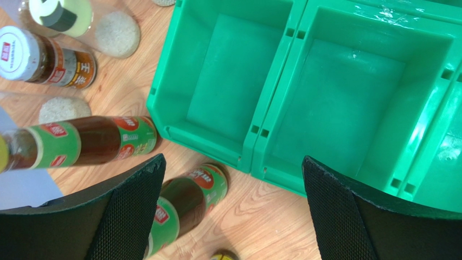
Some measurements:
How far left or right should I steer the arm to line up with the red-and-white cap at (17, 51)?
left 9.8 inches

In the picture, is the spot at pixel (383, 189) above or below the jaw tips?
below

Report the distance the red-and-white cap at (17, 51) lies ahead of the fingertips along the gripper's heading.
approximately 6.1 inches

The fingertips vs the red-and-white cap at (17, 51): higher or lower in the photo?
lower

